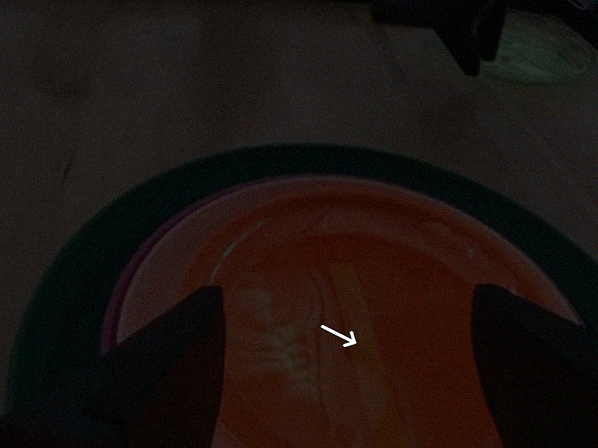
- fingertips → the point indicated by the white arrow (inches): 5.3
